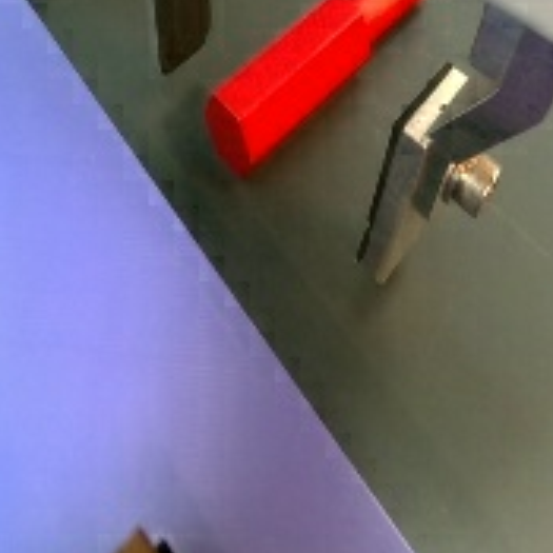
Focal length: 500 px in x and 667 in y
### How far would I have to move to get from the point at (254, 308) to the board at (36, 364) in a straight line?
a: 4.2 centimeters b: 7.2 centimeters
b

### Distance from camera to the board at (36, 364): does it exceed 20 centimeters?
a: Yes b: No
b

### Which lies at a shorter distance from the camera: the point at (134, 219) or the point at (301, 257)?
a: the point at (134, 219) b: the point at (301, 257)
a

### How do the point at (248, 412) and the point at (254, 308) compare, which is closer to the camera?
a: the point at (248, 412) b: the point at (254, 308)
a

